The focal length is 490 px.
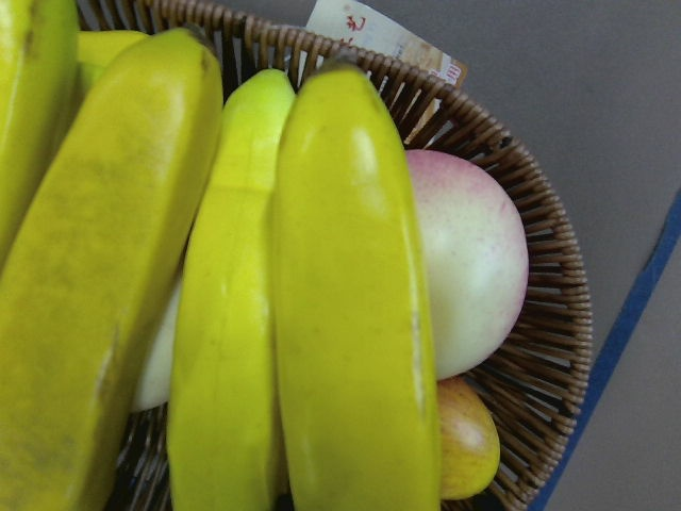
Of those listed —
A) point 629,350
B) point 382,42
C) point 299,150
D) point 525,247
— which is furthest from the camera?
point 629,350

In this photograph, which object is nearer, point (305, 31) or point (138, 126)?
point (138, 126)

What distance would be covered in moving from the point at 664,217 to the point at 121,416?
240 mm

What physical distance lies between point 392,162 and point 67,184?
3.33 inches

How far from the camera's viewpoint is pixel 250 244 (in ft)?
0.461

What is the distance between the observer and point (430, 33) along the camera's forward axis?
220 millimetres

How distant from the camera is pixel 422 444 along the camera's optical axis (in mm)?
115

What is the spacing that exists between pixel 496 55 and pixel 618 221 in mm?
95

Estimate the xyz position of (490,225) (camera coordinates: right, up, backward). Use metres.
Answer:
(0.046, 0.009, -0.153)

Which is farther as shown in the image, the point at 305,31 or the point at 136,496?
the point at 136,496

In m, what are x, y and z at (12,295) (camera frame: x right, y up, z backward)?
(-0.086, -0.011, -0.128)

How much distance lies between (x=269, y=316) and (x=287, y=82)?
0.293 feet

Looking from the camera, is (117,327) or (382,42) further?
(382,42)

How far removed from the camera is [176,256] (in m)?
0.143

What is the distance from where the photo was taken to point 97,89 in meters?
0.133

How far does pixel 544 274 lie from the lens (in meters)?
0.198

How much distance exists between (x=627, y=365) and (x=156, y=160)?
9.05 inches

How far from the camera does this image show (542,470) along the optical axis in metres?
0.198

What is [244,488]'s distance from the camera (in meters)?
0.141

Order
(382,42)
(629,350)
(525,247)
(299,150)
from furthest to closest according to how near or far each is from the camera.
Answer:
(629,350) → (382,42) → (525,247) → (299,150)

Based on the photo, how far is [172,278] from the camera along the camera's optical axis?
0.147m

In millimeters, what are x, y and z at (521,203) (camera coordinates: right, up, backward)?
(70, 19, -190)

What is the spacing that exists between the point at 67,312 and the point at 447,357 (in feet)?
0.360
